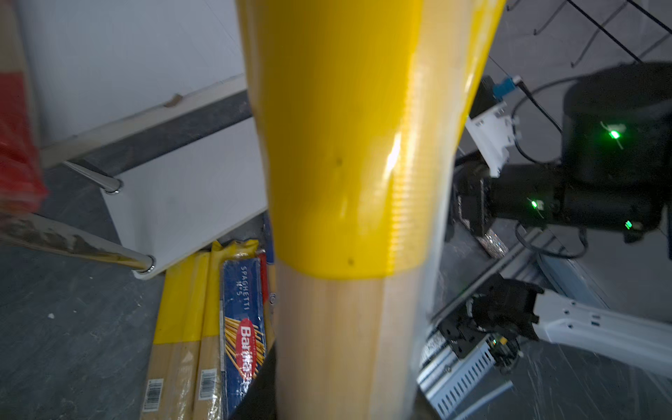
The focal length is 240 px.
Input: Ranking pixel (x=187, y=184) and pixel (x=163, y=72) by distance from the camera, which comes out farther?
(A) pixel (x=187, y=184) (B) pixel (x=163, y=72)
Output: A
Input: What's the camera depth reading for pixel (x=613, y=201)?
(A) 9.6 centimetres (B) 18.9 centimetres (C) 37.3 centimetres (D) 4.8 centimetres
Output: B
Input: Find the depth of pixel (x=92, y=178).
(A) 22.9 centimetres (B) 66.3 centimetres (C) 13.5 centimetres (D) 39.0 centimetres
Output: D
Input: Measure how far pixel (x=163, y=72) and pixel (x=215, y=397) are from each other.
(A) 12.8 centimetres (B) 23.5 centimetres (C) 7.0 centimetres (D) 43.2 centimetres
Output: D
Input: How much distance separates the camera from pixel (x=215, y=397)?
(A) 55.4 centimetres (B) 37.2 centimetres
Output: B
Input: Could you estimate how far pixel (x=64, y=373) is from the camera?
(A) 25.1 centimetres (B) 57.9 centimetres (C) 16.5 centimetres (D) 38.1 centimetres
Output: D
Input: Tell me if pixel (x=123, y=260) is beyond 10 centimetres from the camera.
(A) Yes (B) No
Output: A
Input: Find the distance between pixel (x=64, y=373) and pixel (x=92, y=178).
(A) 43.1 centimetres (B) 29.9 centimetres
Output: B
